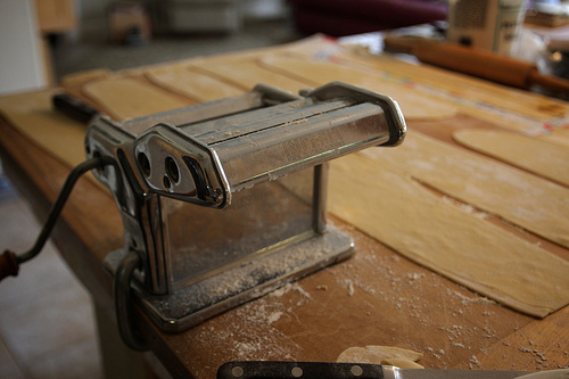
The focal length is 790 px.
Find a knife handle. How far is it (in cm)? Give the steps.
Position in the image: (74, 108)
Edges: (52, 98), (93, 116)
Span in pixels = √((93 - 52)² + (116 - 98)²) = 45 px
Physical span ≈ 4.8 cm
Depth = focal length · physical span / span in pixels = 790 · 4.8 / 45 = 84.3 cm
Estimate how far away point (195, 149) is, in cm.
47.5
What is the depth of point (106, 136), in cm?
54.8
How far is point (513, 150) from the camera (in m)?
0.78
